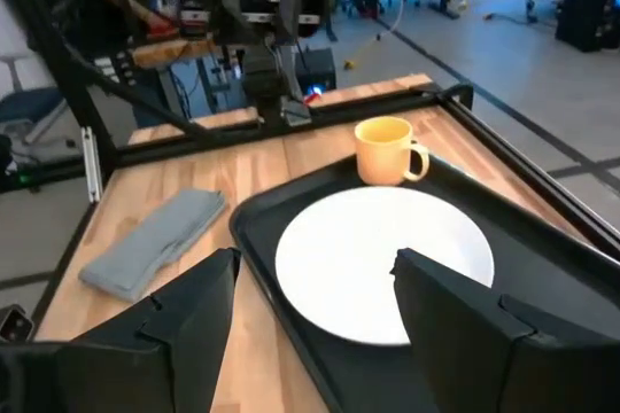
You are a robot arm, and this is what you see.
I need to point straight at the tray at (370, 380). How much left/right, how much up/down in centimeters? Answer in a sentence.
Adjust 7.1 cm to the right and 23.7 cm down.
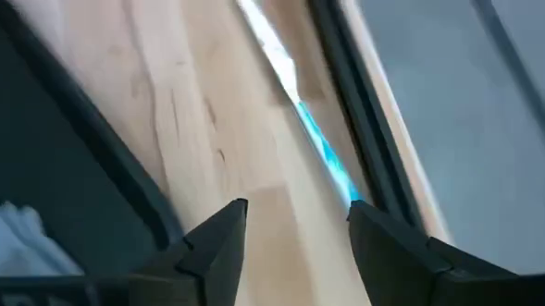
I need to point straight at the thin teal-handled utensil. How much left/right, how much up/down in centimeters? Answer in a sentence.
Adjust 0.6 cm to the left and 4.8 cm up.
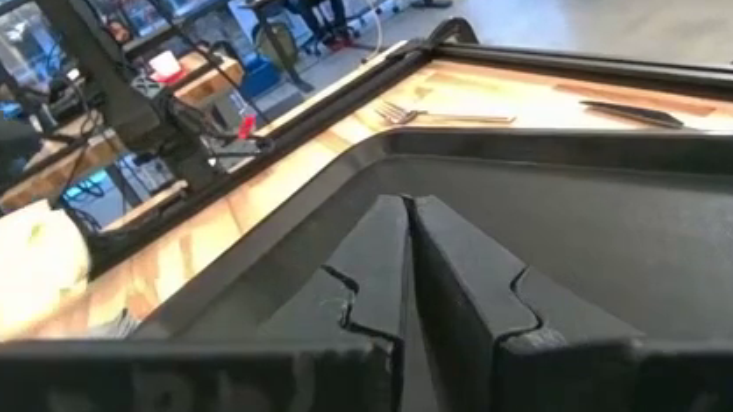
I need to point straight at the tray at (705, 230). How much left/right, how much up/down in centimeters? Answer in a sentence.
Adjust 17.8 cm to the right and 10.8 cm down.
